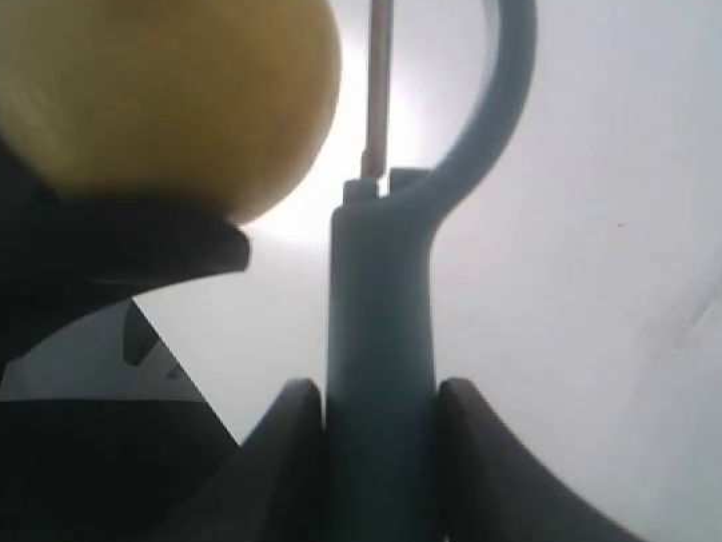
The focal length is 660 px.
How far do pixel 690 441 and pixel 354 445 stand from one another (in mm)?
217

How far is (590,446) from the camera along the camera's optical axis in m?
0.30

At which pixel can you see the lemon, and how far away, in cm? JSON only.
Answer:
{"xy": [160, 84], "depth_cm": 9.3}

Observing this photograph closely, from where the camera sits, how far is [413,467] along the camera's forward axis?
0.345 ft

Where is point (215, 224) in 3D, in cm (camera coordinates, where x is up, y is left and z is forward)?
(0.8, 2.5, 11.2)

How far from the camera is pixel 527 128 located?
14.81 inches

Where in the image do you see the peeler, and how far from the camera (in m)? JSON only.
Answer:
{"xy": [379, 406], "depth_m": 0.107}

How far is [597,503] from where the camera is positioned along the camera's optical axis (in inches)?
11.66

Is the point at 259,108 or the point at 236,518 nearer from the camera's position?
the point at 236,518

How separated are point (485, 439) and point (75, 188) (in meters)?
0.07

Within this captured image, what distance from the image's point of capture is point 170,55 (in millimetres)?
93

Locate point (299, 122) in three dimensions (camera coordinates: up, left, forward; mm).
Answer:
(25, 10, 109)

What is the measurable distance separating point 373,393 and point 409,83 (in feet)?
1.30

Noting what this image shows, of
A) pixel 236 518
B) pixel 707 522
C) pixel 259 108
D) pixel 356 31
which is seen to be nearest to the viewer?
pixel 236 518

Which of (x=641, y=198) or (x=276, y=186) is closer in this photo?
(x=276, y=186)

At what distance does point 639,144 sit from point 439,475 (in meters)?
0.26

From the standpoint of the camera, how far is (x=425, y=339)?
4.48 inches

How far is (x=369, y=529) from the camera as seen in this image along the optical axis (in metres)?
0.10

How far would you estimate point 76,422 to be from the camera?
39.11 inches
